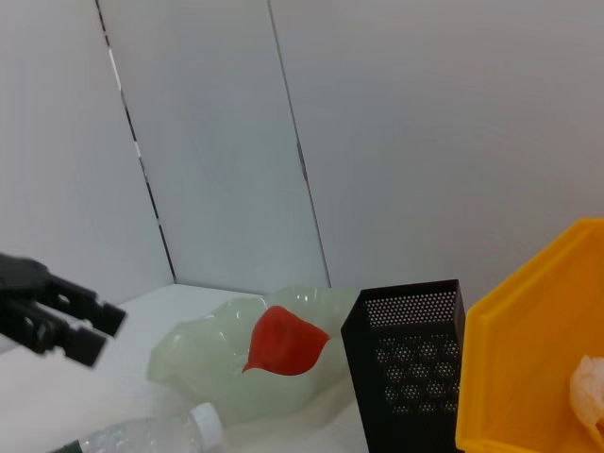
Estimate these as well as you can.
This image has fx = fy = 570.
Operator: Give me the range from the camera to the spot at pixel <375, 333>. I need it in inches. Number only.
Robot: 13.8
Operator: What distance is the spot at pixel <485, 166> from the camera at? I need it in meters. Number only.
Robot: 0.507
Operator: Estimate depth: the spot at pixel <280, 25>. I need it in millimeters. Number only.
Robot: 635
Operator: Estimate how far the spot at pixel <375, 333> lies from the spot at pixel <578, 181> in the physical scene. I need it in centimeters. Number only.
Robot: 22.4
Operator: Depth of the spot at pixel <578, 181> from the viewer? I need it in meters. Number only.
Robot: 0.454
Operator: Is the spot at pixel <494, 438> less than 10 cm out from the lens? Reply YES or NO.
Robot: NO
